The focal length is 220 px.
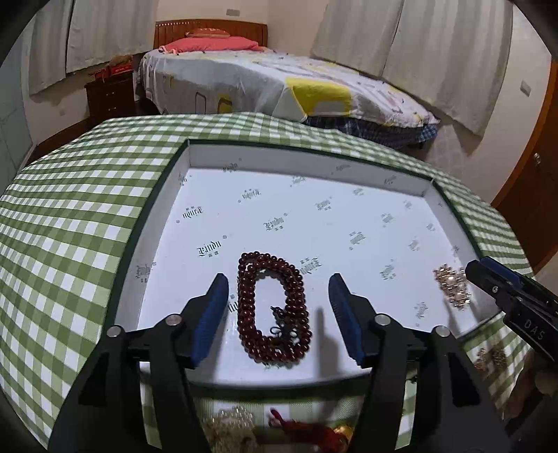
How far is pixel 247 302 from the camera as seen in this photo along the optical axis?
0.125 meters

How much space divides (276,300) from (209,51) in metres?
1.935

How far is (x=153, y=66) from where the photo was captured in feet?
3.341

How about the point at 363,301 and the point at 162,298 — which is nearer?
the point at 363,301

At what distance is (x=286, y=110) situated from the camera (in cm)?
40.3

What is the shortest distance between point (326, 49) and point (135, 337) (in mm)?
2202

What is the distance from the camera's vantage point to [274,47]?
6.301 ft

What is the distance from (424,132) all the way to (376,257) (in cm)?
137.2

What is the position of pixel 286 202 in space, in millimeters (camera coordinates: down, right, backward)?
(-21, 6, -205)

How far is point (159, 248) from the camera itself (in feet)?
0.483

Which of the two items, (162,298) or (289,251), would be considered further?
(289,251)

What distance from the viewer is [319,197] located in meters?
0.220

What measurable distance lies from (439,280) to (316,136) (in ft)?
1.062

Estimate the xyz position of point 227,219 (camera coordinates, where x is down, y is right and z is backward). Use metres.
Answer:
(-0.005, -0.044, -0.179)

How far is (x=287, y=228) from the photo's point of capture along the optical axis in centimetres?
18.4

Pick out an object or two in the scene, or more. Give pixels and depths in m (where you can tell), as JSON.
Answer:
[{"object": "box", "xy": [307, 153], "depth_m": 0.224}, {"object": "bead bracelet", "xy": [272, 310]}]

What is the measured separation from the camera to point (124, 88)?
118.2 cm

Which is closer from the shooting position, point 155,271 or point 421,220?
point 155,271
